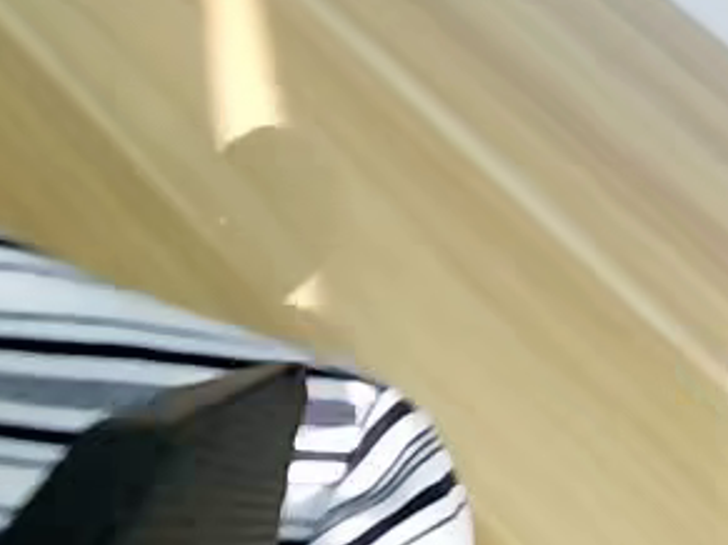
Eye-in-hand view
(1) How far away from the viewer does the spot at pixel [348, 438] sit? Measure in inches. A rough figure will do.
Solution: 8 inches
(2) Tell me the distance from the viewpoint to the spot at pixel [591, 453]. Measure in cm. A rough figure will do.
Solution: 23 centimetres
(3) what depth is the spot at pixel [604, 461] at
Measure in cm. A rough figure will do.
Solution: 23 centimetres
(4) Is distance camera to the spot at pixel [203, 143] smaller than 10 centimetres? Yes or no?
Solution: no
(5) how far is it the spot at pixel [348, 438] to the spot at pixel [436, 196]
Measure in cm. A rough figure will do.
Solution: 13 centimetres
